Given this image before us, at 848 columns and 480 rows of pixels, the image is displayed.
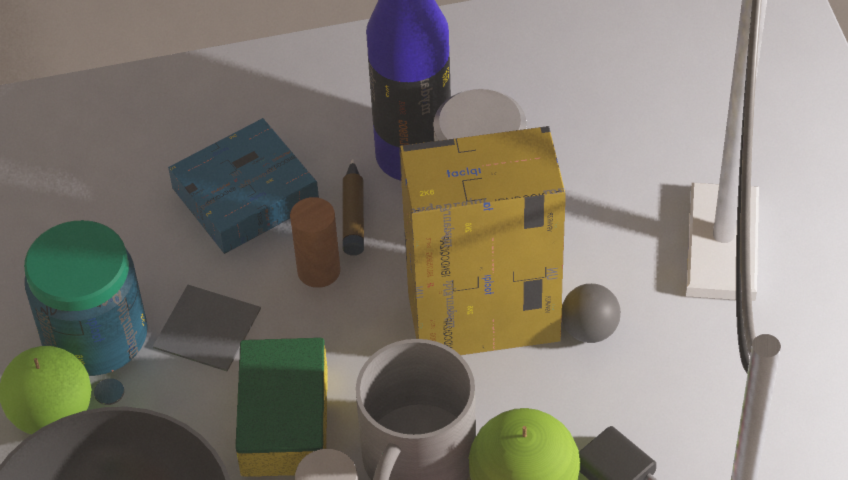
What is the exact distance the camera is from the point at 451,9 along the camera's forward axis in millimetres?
1759

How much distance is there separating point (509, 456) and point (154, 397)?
277mm

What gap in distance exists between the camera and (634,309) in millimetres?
1569

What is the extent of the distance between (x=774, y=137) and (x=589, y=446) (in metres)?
0.330

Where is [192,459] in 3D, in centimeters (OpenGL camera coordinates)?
(-15.7, -14.9, -145.6)

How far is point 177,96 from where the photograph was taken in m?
1.710

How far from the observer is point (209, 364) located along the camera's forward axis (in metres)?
1.548

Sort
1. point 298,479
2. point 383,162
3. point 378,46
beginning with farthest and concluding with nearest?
1. point 383,162
2. point 378,46
3. point 298,479

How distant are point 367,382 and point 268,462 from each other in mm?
90

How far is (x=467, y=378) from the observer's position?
1.449m

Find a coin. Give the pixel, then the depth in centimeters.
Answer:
(109, 391), 153.7 centimeters

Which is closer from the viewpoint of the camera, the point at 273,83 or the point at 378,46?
the point at 378,46

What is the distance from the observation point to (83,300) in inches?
58.07

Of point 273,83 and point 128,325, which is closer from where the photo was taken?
point 128,325

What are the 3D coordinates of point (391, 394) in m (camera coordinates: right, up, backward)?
(-0.023, -0.108, -1.500)

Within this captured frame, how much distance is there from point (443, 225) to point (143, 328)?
0.259 metres

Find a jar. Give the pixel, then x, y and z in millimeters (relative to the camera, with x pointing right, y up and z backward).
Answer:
(86, 295), at (-232, -38, -1475)

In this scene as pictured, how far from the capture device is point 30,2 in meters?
3.050

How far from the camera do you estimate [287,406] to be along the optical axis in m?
1.482
